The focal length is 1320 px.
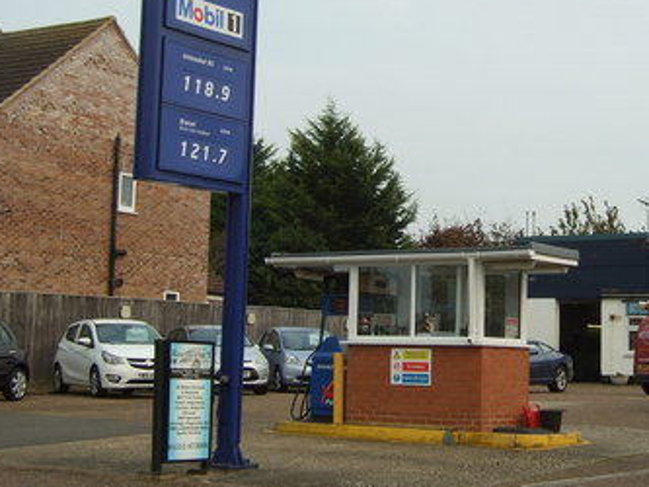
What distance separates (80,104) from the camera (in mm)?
35708

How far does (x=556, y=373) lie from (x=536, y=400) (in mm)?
4423

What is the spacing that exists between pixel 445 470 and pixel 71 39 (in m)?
24.7

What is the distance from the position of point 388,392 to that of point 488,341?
1.58 metres

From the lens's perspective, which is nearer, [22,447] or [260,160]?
[22,447]

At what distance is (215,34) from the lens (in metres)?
13.9

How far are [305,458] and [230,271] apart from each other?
2450mm

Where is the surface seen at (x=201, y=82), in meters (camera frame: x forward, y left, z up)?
(13.63, 1.26, 1.65)

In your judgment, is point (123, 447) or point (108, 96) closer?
point (123, 447)

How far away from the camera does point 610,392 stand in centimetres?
3316

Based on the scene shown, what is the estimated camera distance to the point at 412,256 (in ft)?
57.5

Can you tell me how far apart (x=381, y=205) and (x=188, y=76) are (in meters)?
43.8

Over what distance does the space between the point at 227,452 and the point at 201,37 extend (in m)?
4.31

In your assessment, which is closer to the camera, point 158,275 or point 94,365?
point 94,365

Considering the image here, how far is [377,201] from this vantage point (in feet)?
188

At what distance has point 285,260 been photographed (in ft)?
61.2

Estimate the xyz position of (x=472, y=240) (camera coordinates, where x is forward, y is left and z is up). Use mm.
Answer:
(72491, -8145, 153)

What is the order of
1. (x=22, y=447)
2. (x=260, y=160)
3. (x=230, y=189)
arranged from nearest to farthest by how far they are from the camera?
(x=230, y=189) → (x=22, y=447) → (x=260, y=160)

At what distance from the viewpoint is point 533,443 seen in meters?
16.4

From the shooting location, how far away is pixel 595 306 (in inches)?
1736

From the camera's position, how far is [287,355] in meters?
29.7

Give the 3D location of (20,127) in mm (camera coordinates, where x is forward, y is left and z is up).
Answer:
(33695, 7633, 2930)

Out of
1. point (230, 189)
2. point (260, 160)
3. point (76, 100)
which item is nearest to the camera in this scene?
point (230, 189)
